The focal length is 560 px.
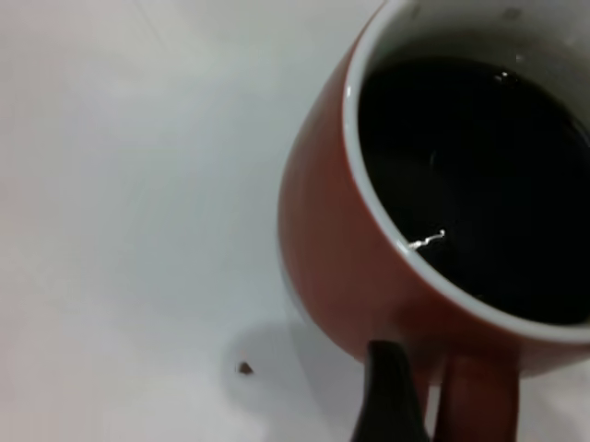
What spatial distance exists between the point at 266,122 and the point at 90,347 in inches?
3.96

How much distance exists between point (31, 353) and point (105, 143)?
7.5cm

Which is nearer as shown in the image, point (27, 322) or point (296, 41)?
point (27, 322)

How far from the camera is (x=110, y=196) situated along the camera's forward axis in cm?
19.6

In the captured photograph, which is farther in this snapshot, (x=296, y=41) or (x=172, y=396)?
(x=296, y=41)

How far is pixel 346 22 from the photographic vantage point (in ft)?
0.74

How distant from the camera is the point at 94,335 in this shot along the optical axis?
18.2cm

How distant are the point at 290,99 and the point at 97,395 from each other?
12.5 centimetres

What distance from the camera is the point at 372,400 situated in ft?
0.31

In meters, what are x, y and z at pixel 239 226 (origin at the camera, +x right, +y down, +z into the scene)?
(-0.018, 0.000, 0.198)

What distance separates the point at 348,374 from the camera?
0.624 ft

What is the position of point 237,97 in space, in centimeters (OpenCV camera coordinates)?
(-2.0, -4.9, 21.3)

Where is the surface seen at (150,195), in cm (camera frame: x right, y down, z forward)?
(-4.9, -1.1, 19.8)

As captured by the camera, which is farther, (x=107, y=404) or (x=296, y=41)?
(x=296, y=41)

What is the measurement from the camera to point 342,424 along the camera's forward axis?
0.19 m

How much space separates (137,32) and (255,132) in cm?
5.9

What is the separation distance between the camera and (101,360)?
0.594 ft

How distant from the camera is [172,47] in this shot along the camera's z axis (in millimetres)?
214

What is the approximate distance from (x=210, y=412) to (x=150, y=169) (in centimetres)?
8.6

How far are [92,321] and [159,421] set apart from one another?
39mm

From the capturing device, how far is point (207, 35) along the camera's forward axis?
218mm
